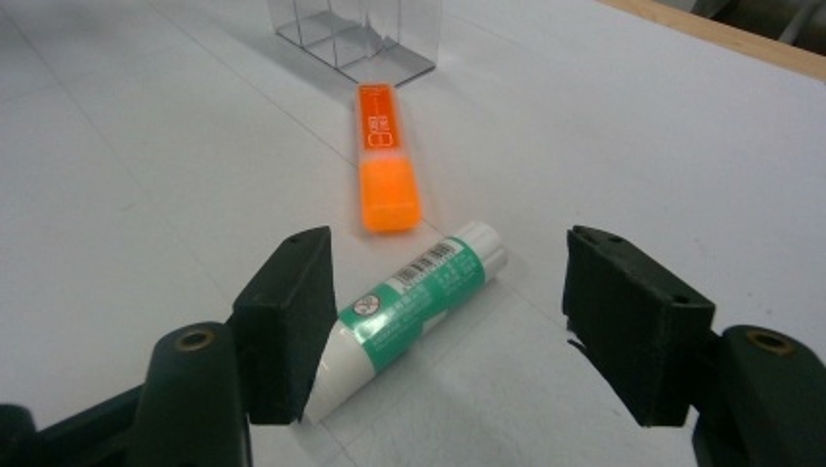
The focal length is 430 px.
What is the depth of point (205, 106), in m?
0.27
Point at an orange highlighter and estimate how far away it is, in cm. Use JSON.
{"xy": [390, 209], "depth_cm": 18.7}
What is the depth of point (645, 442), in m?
0.14
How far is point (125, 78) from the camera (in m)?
0.28
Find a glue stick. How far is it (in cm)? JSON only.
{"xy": [396, 312], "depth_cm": 14.8}
